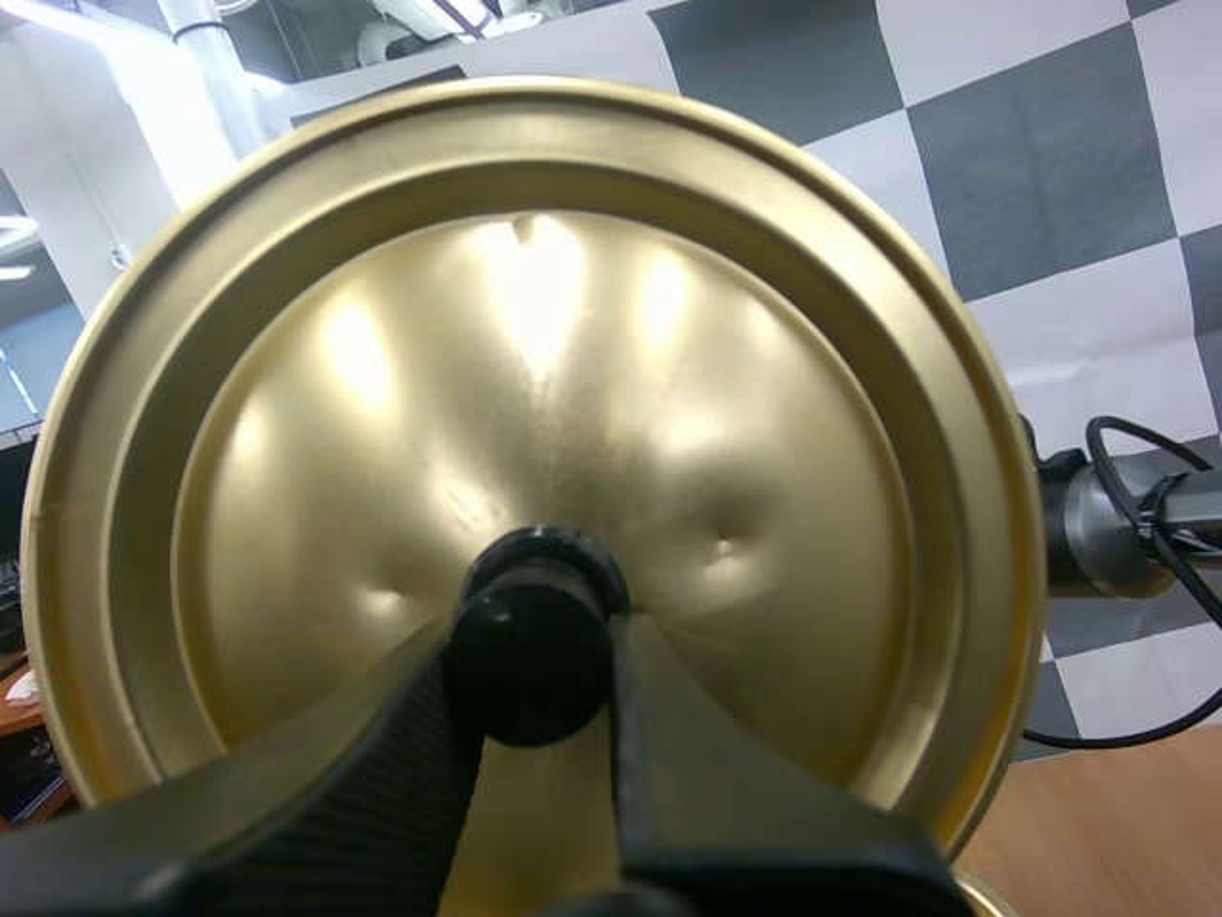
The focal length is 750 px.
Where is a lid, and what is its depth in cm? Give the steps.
Position in the image: (482, 310)
Edge pixels: (47, 426), (1031, 479)
Apparent span = √((1031 − 47)² + (479 − 426)²) = 985 px
Physical span ≈ 18.8 cm
Depth = focal length × physical span ÷ apparent span = 750 × 18.8 ÷ 985 = 14.3 cm
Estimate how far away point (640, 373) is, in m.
0.146
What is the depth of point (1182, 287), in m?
0.551
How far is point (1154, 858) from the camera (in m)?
0.520
